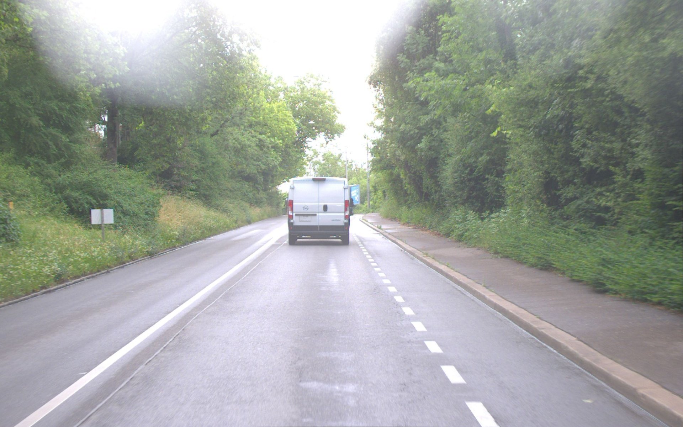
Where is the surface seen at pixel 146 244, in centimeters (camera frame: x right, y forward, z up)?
(-544, 3435, -99)

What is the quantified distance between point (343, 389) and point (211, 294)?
991cm

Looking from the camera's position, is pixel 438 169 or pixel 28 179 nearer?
pixel 28 179

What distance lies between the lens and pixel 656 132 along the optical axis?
56.0 ft

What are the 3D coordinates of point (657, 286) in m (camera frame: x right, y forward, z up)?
(3.85, 14.76, -0.93)

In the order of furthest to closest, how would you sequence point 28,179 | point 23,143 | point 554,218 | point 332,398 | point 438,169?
1. point 438,169
2. point 23,143
3. point 28,179
4. point 554,218
5. point 332,398

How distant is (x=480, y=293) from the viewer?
63.3 feet

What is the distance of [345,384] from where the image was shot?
10.0 meters

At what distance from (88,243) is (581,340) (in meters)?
18.6

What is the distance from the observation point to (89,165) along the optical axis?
37193mm

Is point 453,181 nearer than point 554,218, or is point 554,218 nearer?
point 554,218

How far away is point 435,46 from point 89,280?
2203 cm

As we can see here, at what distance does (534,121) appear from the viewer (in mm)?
25401

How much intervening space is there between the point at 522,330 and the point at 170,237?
27.6 m

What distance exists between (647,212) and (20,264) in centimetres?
1088

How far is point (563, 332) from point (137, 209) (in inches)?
1055

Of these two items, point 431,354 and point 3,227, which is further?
point 3,227

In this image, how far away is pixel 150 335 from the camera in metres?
13.8

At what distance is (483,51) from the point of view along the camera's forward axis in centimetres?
3670

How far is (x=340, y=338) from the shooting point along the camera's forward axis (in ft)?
43.6

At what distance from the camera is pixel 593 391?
9842mm

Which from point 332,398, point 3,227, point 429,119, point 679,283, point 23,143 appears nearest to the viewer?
point 332,398

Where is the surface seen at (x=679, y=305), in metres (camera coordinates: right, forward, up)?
(3.82, 13.67, -1.07)
